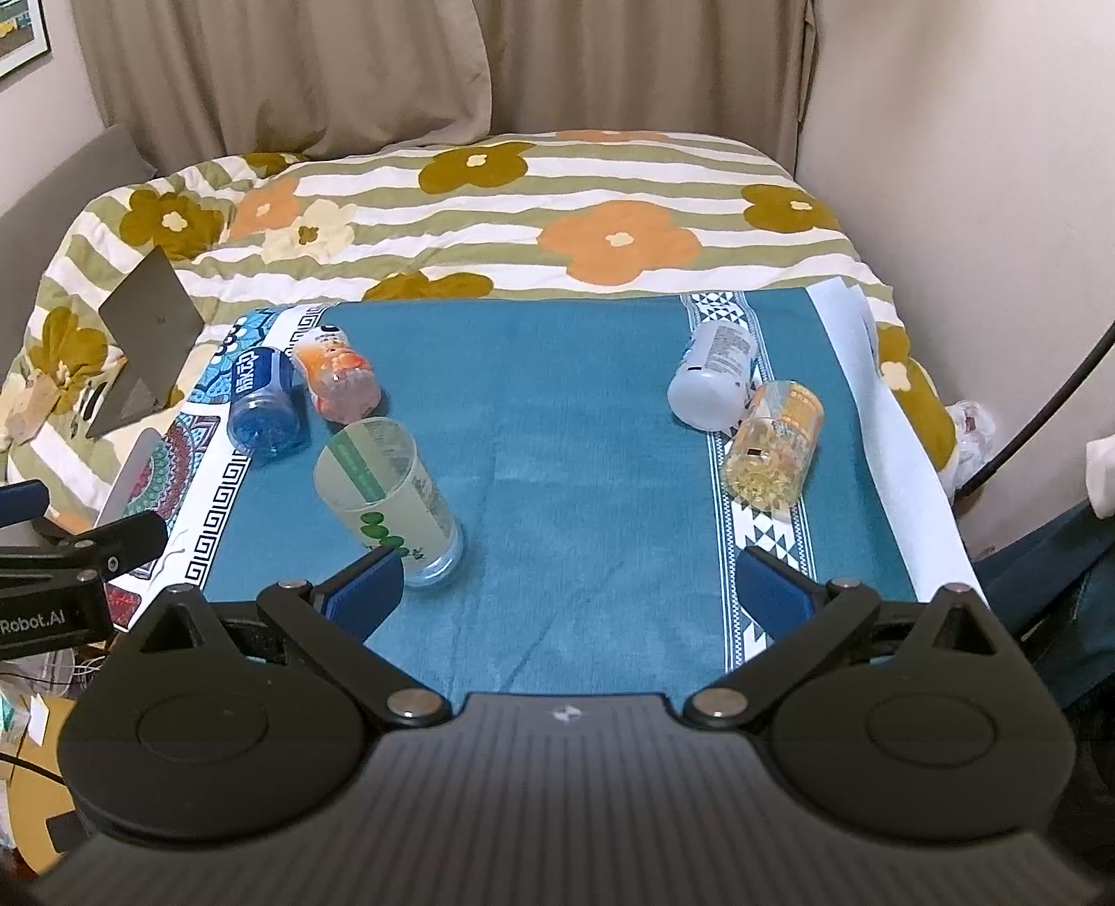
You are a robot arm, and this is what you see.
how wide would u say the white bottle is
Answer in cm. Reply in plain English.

The width across the white bottle works out to 5.5 centimetres.

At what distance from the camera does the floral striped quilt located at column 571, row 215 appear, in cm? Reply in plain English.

Looking through the camera, the floral striped quilt is about 96.0 centimetres away.

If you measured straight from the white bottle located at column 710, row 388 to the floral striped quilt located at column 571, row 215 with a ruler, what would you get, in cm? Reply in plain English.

The direct distance between the white bottle located at column 710, row 388 and the floral striped quilt located at column 571, row 215 works out to 71.2 centimetres.

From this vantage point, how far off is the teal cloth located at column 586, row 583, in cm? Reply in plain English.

The teal cloth located at column 586, row 583 lies at roughly 33.3 centimetres from the camera.

